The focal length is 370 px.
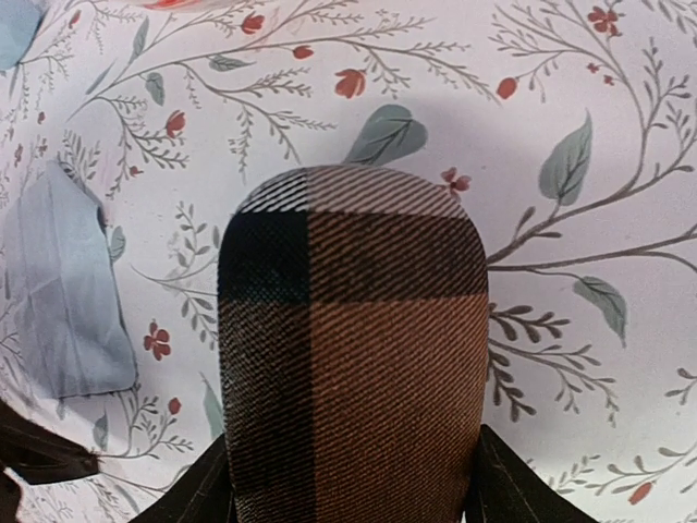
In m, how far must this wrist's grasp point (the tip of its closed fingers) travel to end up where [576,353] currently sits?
0.07

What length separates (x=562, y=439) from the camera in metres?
0.10

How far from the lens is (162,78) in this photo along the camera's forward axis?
5.60 inches

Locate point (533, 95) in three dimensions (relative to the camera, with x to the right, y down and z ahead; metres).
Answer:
(0.058, -0.052, 0.101)

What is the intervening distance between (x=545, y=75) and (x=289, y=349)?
11.2cm

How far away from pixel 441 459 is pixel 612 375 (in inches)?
2.72

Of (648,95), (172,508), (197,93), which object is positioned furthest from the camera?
(197,93)

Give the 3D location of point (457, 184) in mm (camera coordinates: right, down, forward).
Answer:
(33, -23, 109)

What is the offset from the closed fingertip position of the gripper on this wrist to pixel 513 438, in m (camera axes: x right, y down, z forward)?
(0.052, 0.006, 0.010)

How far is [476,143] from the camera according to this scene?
4.20 inches

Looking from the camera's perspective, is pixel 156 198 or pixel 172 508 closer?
pixel 172 508

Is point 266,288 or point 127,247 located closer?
point 266,288

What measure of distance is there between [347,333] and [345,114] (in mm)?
81

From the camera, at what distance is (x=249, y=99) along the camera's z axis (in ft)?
0.42

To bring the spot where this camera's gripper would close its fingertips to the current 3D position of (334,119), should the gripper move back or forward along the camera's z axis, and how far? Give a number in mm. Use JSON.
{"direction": "forward", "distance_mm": 26}

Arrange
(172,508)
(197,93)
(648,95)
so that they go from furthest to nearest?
(197,93)
(648,95)
(172,508)

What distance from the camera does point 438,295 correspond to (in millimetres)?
69

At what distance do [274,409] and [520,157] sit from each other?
0.317ft

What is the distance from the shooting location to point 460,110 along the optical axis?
108 millimetres

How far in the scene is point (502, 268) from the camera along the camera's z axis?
10.5 cm

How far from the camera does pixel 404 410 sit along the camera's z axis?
6.8cm

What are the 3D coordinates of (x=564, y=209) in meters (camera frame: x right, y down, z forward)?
(0.065, -0.015, 0.099)

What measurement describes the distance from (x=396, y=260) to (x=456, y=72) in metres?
0.08

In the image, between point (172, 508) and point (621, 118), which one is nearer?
point (172, 508)

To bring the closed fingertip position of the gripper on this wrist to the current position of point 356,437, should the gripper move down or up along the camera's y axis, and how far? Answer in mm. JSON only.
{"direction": "up", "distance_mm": 18}

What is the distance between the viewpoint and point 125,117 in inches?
5.87
